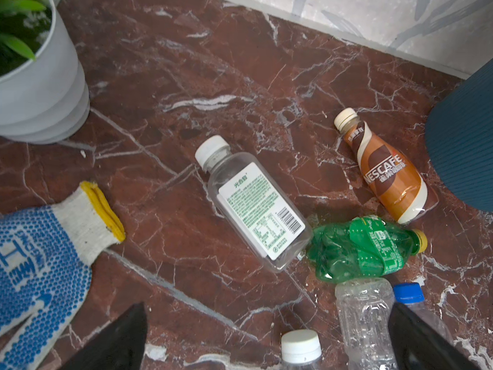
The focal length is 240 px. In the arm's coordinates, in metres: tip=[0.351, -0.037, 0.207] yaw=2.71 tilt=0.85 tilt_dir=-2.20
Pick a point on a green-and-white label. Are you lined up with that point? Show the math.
Green-and-white label: pixel (267, 220)
Spot straight below the gripper: (224, 293)
Offset right in the picture ≈ 0.039 m
Offset up in the picture ≈ 0.070 m
Picture right, in the arm's axes = (cos(yaw), sin(yaw)) = (cos(2.71), sin(2.71)) = (-0.908, 0.418)
Picture up, in the arm's axes = (-sin(yaw), cos(yaw)) = (-0.418, -0.908)
Move = offset right × picture right + offset up × picture up = 0.039 × (-0.908, 0.418) + 0.070 × (-0.418, -0.908) = (-0.065, -0.047) m
New position = tip + move = (0.351, -0.037) + (-0.065, -0.047) = (0.286, -0.084) m
Length of the move = √((-0.065)² + (-0.047)²) = 0.080 m
Lined up (within 0.02 m)? 0.080 ≥ 0.02, so no
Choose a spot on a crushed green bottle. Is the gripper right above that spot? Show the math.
Crushed green bottle: pixel (363, 247)
Spot straight below the gripper: (224, 293)
Offset right in the picture ≈ 0.158 m
Offset up in the picture ≈ 0.045 m
Picture right, in the arm's axes = (cos(yaw), sin(yaw)) = (cos(2.71), sin(2.71)) = (-0.908, 0.418)
Picture up, in the arm's axes = (-sin(yaw), cos(yaw)) = (-0.418, -0.908)
Move = offset right × picture right + offset up × picture up = 0.158 × (-0.908, 0.418) + 0.045 × (-0.418, -0.908) = (-0.162, 0.025) m
New position = tip + move = (0.351, -0.037) + (-0.162, 0.025) = (0.189, -0.012) m
Length of the move = √((-0.162)² + 0.025²) = 0.164 m
Lined up (within 0.02 m)? 0.164 ≥ 0.02, so no
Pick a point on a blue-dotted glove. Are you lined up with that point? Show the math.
Blue-dotted glove: pixel (9, 273)
Spot straight below the gripper: (224, 293)
Offset right in the picture ≈ -0.205 m
Offset up in the picture ≈ 0.019 m
Picture right, in the arm's axes = (cos(yaw), sin(yaw)) = (cos(2.71), sin(2.71)) = (-0.908, 0.418)
Picture up, in the arm's axes = (-sin(yaw), cos(yaw)) = (-0.418, -0.908)
Move = offset right × picture right + offset up × picture up = -0.205 × (-0.908, 0.418) + 0.019 × (-0.418, -0.908) = (0.178, -0.103) m
New position = tip + move = (0.351, -0.037) + (0.178, -0.103) = (0.529, -0.140) m
Length of the move = √(0.178² + (-0.103)²) = 0.206 m
Lined up (within 0.02 m)? 0.206 ≥ 0.02, so no
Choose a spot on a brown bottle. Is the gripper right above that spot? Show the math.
Brown bottle: pixel (400, 188)
Spot straight below the gripper: (224, 293)
Offset right in the picture ≈ 0.206 m
Offset up in the picture ≈ 0.112 m
Picture right, in the arm's axes = (cos(yaw), sin(yaw)) = (cos(2.71), sin(2.71)) = (-0.908, 0.418)
Picture up, in the arm's axes = (-sin(yaw), cos(yaw)) = (-0.418, -0.908)
Move = offset right × picture right + offset up × picture up = 0.206 × (-0.908, 0.418) + 0.112 × (-0.418, -0.908) = (-0.234, -0.016) m
New position = tip + move = (0.351, -0.037) + (-0.234, -0.016) = (0.117, -0.053) m
Length of the move = √((-0.234)² + (-0.016)²) = 0.235 m
Lined up (within 0.02 m)? 0.235 ≥ 0.02, so no
